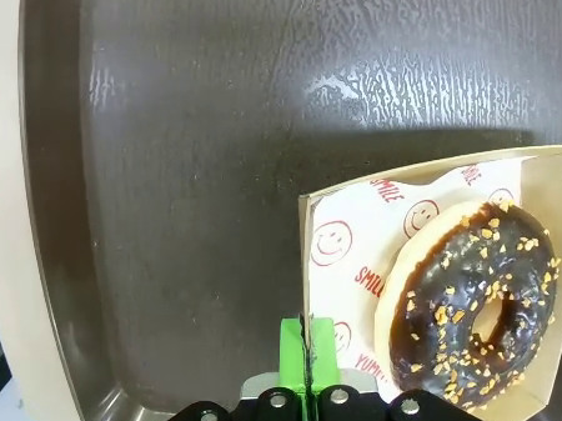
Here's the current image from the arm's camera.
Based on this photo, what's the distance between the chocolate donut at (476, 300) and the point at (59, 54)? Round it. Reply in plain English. The vector from the chocolate donut at (476, 300) to the point at (59, 54) has a length of 20 centimeters.
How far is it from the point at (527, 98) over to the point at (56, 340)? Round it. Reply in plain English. A string stretched from the point at (527, 98) to the point at (56, 340) would measure 26 centimeters.
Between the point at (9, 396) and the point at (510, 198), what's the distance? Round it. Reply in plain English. A string stretched from the point at (9, 396) to the point at (510, 198) would measure 173 centimeters.
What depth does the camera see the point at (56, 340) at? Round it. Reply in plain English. Relative to the camera, the point at (56, 340) sits at a depth of 21 centimeters.
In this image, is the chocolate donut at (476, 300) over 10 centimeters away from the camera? Yes.
